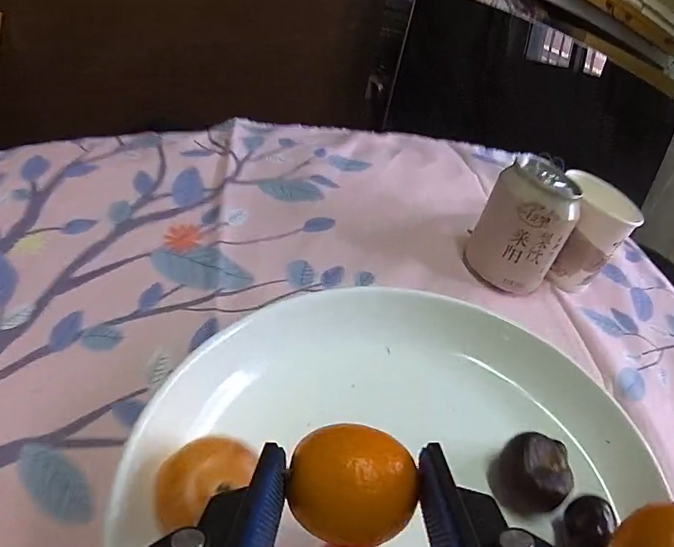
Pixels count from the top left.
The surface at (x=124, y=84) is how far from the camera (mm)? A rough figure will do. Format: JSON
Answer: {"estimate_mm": 807}
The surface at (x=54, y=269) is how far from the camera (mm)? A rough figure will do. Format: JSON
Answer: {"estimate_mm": 238}
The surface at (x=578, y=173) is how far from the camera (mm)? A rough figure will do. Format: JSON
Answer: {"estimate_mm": 335}
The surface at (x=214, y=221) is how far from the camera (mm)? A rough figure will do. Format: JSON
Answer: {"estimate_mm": 300}
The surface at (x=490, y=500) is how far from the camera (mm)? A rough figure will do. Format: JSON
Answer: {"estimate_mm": 85}
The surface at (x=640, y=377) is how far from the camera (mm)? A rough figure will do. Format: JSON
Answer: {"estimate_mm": 272}
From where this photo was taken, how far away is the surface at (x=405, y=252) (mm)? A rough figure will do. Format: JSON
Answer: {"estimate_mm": 323}
